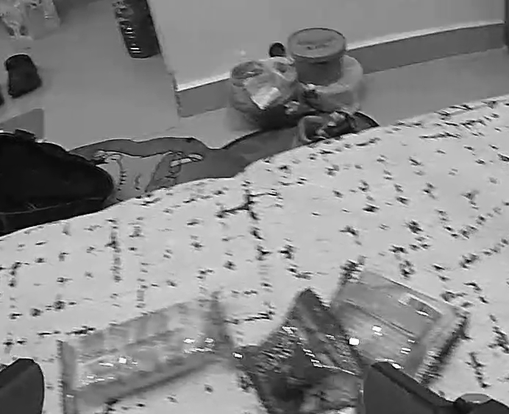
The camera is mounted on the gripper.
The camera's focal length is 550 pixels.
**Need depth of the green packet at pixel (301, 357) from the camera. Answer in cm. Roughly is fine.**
approx. 25cm

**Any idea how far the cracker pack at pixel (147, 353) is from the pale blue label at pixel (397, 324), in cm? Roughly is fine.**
approx. 13cm

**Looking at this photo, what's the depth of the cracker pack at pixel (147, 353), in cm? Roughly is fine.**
approx. 28cm

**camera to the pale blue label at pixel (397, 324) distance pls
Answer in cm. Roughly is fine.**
approx. 26cm

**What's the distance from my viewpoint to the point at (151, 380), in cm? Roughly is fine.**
approx. 28cm

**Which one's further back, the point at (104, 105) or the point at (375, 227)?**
the point at (104, 105)

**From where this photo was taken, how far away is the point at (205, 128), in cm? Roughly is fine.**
approx. 132cm

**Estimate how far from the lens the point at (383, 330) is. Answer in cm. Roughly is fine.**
approx. 26cm

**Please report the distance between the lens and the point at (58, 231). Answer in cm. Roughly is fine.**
approx. 39cm

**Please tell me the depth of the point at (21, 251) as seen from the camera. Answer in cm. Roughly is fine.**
approx. 39cm

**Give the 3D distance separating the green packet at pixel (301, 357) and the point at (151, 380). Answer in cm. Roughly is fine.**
approx. 9cm

